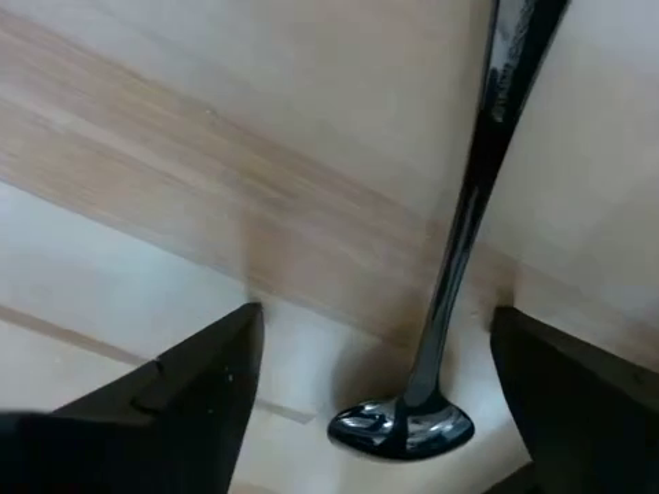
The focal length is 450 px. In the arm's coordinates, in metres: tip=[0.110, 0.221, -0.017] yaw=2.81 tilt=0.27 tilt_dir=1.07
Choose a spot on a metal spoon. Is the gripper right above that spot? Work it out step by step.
Metal spoon: at (407, 427)
Where the gripper would land: (379, 324)
Gap right in the image ≈ 0.009 m
Gap up in the image ≈ -0.031 m
Image right, in the arm's axes = (cos(yaw), sin(yaw)) = (cos(2.81), sin(2.81)) = (-0.946, 0.326)
Image up, in the arm's axes = (-sin(yaw), cos(yaw)) = (-0.326, -0.946)
Move = gap right × image right + gap up × image up = 0.009 × (-0.946, 0.326) + (-0.031) × (-0.326, -0.946) = (0.002, 0.032) m
New position = tip + move = (0.110, 0.221) + (0.002, 0.032) = (0.112, 0.253) m
Distance to move = √(0.002² + 0.032²) = 0.032 m
Lined up (within 0.02 m)? 0.032 ≥ 0.02, so no
